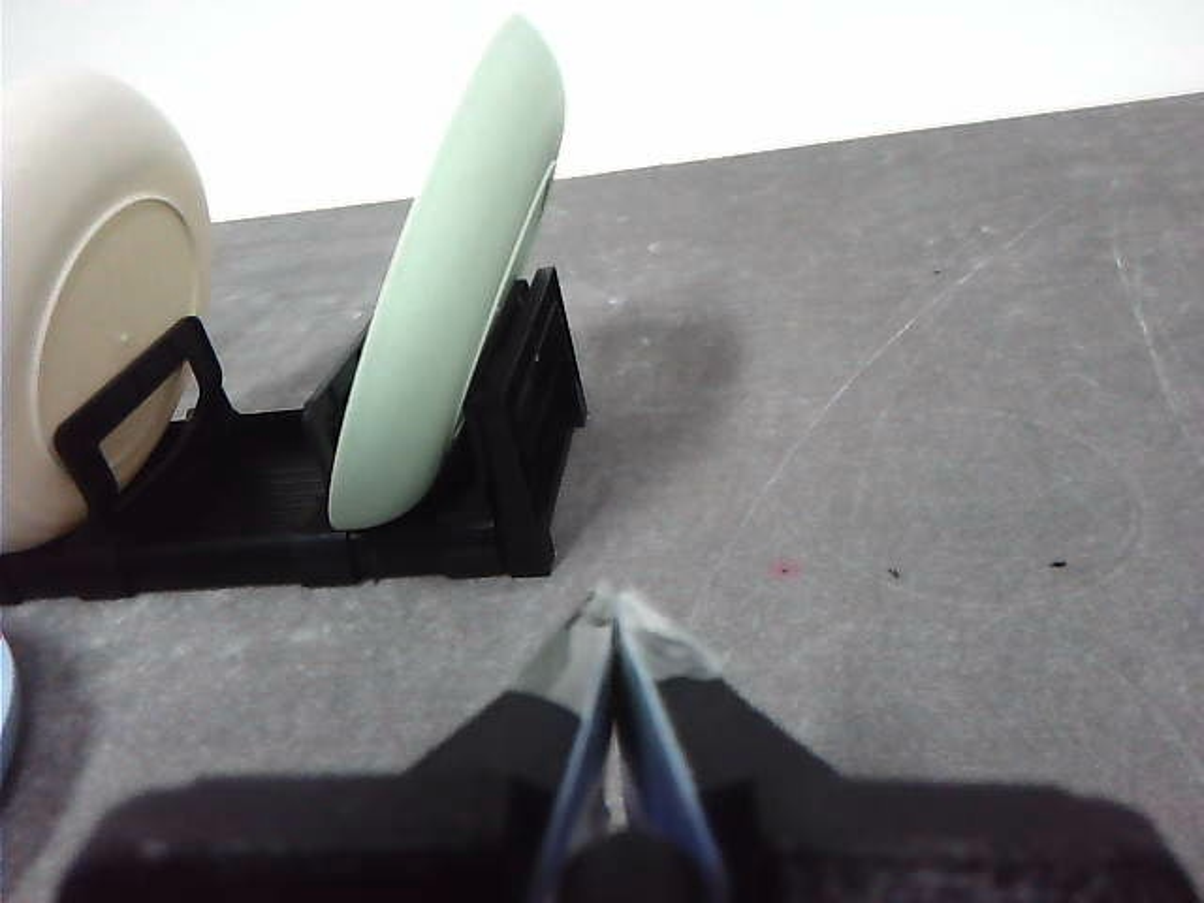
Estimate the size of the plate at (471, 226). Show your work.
Actual span ≈ 17.4 cm
Opposite edges: (350, 529), (543, 43)
Span in pixels = sqrt((543 - 350)^2 + (529 - 43)^2) = 523 px
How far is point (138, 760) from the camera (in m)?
0.281
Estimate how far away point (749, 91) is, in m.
0.705
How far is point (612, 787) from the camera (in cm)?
22.8
